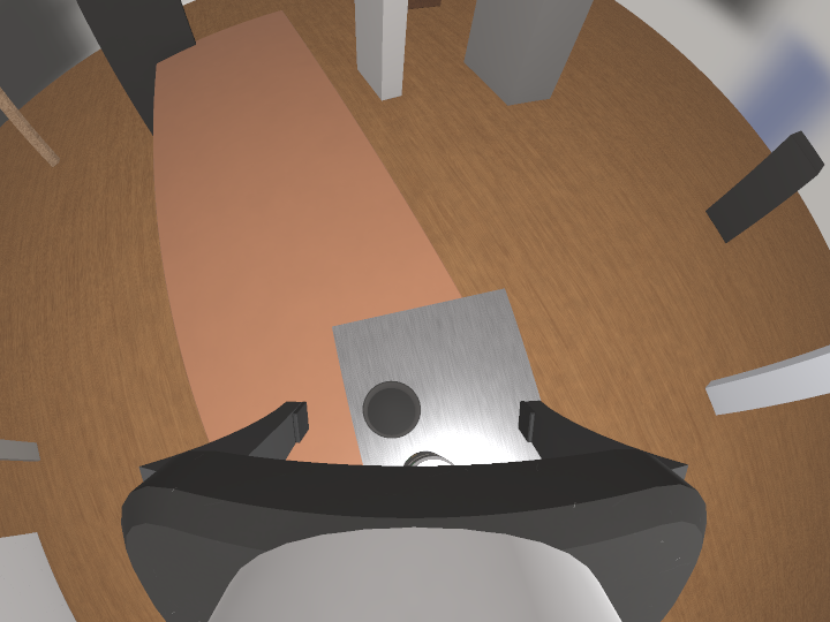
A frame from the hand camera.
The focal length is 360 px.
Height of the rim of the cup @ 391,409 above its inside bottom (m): 0.063 meters
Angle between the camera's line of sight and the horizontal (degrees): 71 degrees
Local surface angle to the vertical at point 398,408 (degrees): 90 degrees
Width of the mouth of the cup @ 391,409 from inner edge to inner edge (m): 0.076 meters
